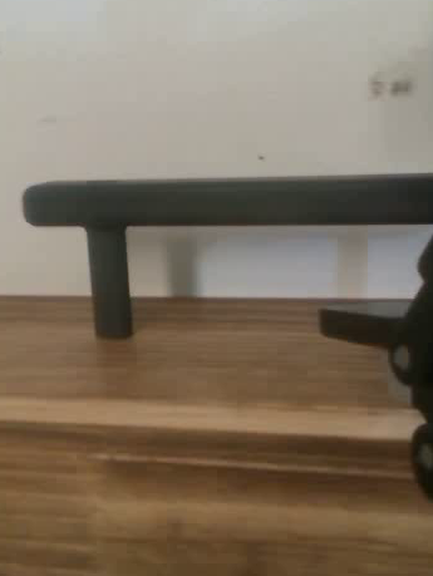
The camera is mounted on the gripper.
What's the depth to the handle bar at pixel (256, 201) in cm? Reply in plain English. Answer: I'd say 24.4cm.
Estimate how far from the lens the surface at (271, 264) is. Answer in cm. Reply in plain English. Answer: I'd say 31.9cm.
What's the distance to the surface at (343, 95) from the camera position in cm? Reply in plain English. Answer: It's about 29.7cm away.
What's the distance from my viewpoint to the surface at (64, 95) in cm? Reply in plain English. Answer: I'd say 31.9cm.
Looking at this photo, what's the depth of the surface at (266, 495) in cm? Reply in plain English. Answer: 19.0cm, roughly.
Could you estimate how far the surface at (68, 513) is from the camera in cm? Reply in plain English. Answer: 20.0cm, roughly.
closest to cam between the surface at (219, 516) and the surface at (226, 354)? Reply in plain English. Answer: The surface at (219, 516) is nearer the lens.
